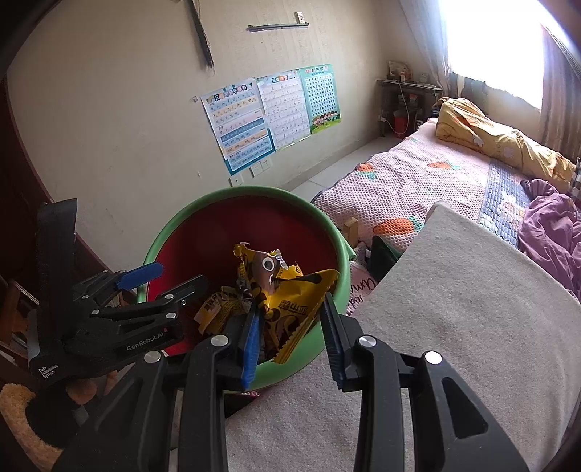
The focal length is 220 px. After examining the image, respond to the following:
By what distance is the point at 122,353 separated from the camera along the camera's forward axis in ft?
0.309

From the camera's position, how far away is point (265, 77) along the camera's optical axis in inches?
46.53

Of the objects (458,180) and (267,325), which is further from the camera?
(458,180)

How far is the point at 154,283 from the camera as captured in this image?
9.55 inches

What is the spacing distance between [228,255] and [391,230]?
580 millimetres

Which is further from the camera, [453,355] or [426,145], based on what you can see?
[426,145]

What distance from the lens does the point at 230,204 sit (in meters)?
0.298

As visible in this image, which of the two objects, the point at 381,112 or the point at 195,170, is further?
the point at 381,112

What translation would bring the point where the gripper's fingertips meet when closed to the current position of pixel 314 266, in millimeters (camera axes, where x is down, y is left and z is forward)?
(-10, -28, 141)

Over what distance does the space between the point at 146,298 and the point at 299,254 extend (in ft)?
0.667

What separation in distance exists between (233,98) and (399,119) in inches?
76.95

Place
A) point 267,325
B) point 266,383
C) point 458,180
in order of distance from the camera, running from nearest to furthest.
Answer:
point 267,325
point 266,383
point 458,180

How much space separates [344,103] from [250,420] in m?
2.233

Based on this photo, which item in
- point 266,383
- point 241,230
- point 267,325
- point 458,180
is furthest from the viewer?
point 458,180

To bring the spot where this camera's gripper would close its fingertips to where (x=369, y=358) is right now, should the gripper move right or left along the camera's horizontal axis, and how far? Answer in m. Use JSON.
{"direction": "right", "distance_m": 0.027}

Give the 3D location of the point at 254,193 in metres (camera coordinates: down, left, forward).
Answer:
(-0.068, 0.048, 0.289)

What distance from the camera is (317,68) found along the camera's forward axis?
1.370m

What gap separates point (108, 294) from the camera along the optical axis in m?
0.151

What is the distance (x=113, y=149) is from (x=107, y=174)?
0.144 meters

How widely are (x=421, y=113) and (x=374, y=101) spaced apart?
0.598 meters

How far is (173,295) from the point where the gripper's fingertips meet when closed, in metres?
0.096

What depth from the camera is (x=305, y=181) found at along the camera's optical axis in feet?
6.227

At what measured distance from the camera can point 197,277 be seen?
0.182m

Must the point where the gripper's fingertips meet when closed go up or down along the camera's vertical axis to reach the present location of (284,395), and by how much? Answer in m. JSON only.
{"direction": "down", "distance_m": 0.104}

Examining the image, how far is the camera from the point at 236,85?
1101 millimetres

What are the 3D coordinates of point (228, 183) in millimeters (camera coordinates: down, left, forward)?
(-417, 422, 1444)

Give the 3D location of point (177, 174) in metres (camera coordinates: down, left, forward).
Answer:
(-0.422, 0.680, 1.170)
